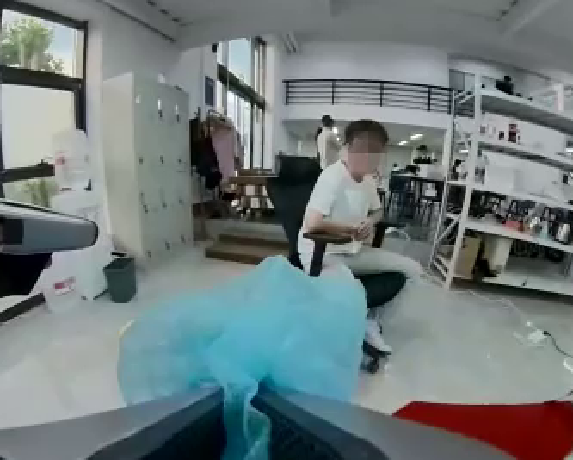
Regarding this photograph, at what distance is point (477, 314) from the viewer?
191.4 centimetres

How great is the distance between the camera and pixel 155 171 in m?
2.294

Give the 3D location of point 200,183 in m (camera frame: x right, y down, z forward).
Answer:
(-1.211, -0.682, 3.556)

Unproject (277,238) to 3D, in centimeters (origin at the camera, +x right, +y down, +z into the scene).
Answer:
(-9.6, 9.8, 298.9)

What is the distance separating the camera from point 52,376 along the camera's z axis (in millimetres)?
889

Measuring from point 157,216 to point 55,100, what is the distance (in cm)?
151.6

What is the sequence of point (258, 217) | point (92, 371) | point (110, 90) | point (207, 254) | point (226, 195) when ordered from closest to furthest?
1. point (92, 371)
2. point (110, 90)
3. point (207, 254)
4. point (258, 217)
5. point (226, 195)

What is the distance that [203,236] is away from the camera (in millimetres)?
3361

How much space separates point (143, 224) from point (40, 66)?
1.815 m

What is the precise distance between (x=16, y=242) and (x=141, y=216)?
2330mm

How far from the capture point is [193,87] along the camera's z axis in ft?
11.197

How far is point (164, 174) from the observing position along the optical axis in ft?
7.945

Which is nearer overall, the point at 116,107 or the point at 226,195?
the point at 116,107

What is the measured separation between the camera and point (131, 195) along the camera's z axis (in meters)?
2.105

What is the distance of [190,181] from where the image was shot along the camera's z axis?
285.7 centimetres

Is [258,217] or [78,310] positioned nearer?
[78,310]

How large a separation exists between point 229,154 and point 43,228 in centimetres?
394.2

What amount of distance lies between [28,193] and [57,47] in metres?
1.449

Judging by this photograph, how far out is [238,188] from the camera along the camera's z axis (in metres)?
3.624

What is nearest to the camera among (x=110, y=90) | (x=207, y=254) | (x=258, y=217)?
(x=110, y=90)

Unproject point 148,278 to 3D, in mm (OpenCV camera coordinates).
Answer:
(-1264, 432, 2144)

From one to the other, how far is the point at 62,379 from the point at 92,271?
0.961 meters

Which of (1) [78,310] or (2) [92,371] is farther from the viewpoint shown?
(1) [78,310]
